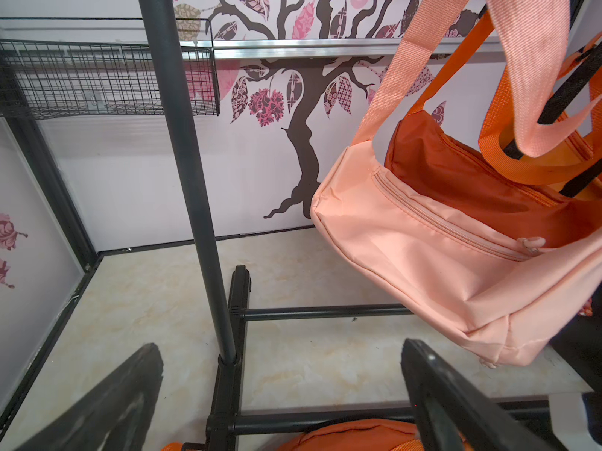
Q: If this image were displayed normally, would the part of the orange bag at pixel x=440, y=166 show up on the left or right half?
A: Right
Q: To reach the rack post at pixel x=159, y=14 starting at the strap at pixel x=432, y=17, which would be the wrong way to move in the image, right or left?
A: Right
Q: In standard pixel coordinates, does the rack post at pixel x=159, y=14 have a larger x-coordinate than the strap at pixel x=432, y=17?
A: No
